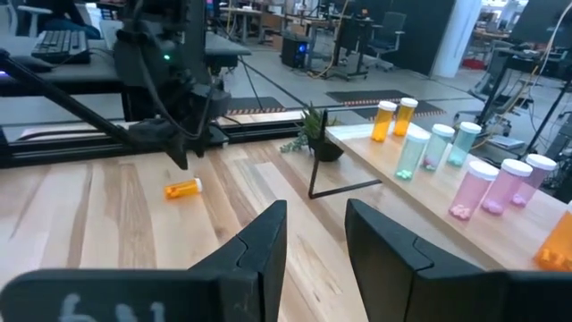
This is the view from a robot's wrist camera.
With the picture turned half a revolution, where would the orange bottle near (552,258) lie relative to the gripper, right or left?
Left.
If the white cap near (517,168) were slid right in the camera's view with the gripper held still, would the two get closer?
No.
